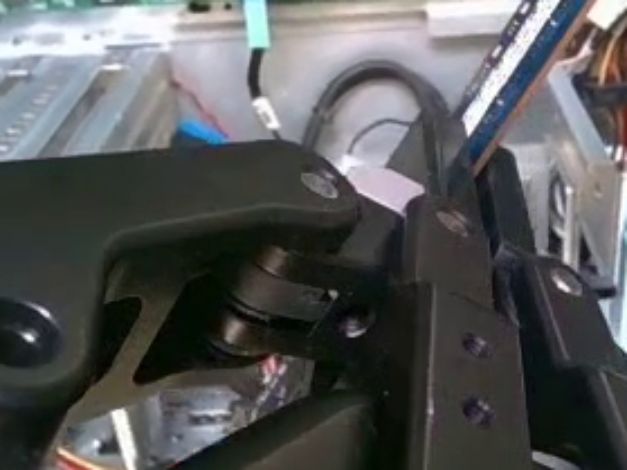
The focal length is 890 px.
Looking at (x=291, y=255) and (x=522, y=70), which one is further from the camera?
(x=522, y=70)

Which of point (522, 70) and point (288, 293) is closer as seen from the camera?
point (288, 293)

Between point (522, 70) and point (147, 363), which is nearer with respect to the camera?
point (147, 363)

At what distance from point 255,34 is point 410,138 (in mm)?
207

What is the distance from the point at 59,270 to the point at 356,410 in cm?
3.0

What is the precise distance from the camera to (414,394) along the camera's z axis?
8.1 centimetres

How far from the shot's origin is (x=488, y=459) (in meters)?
0.076

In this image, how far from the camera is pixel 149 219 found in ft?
0.290

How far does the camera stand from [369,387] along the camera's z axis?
3.66 inches

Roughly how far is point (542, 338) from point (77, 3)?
0.295 m

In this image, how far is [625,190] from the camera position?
0.223 meters

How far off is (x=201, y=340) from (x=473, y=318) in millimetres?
33

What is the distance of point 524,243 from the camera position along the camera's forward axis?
12.9 cm

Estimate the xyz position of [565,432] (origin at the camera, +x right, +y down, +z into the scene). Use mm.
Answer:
(28, 22, 96)

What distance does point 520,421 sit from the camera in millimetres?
83

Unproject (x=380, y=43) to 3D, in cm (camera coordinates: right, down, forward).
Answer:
(2.9, -8.1, 37.1)

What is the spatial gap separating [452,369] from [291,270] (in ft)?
0.087

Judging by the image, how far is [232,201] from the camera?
0.319 ft

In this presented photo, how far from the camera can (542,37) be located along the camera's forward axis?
0.137 m

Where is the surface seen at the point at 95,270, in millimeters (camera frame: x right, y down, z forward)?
(-18, 3, 79)

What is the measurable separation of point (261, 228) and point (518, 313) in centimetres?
3.9
